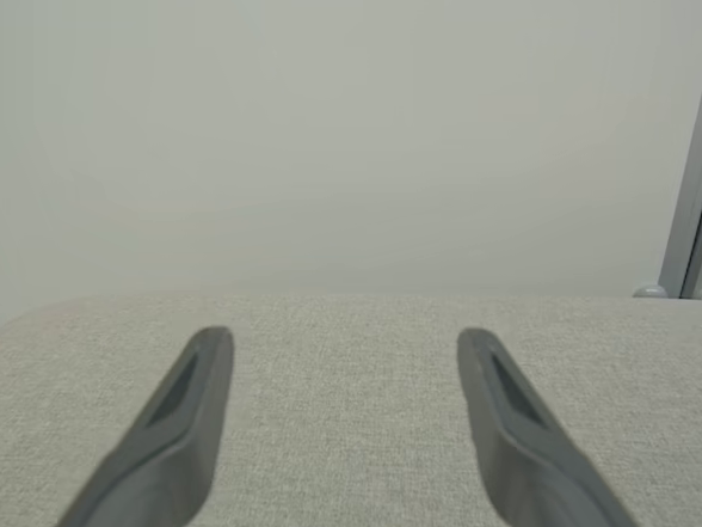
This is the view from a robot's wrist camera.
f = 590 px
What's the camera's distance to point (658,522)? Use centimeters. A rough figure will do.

Around 22 centimeters

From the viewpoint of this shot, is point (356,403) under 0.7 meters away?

Yes

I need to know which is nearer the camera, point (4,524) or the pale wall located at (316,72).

Point (4,524)

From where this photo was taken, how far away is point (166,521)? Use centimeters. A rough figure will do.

Around 7 centimeters

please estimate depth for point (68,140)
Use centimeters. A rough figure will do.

Around 75 centimeters

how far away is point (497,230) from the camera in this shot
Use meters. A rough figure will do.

Around 0.71 meters

